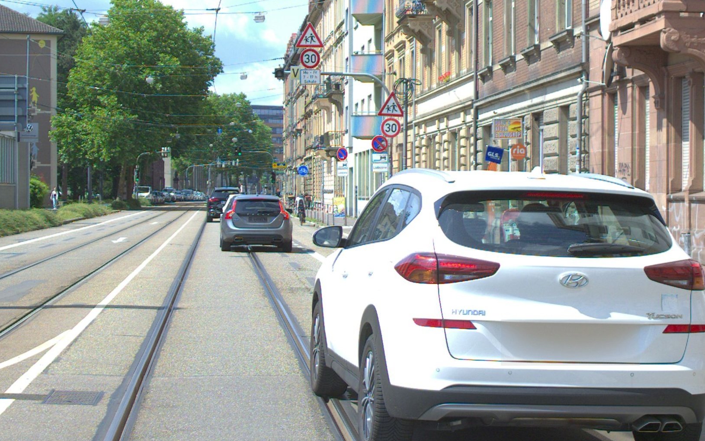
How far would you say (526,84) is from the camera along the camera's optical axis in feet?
124

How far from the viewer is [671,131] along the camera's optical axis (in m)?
25.5

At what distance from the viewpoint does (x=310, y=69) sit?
43179mm

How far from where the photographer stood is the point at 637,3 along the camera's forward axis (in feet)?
80.9

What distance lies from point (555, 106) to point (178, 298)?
53.0 ft

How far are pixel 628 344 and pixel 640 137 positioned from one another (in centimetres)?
2068

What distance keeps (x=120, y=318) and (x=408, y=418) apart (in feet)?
33.0

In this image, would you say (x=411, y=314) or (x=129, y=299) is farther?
(x=129, y=299)

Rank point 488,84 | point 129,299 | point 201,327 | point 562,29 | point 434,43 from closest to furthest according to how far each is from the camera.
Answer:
point 201,327, point 129,299, point 562,29, point 488,84, point 434,43

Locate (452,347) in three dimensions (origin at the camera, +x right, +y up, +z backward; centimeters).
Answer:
(49, -61, -724)

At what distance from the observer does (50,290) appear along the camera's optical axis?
841 inches

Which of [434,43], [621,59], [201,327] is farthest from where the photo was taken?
[434,43]

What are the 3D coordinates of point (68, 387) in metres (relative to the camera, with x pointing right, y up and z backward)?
(-2.15, -1.25, -11.19)

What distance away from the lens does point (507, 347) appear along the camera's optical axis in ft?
23.6

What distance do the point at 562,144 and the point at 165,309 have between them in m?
16.7

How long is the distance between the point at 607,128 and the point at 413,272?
22729mm

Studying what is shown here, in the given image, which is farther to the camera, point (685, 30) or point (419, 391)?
point (685, 30)

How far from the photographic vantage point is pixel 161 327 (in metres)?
16.2

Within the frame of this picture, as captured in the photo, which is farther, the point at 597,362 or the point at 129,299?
the point at 129,299

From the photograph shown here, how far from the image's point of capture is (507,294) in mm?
7196

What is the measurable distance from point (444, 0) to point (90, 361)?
35.4m

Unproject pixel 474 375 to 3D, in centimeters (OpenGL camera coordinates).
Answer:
(59, -75, -722)

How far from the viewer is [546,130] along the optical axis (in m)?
35.8
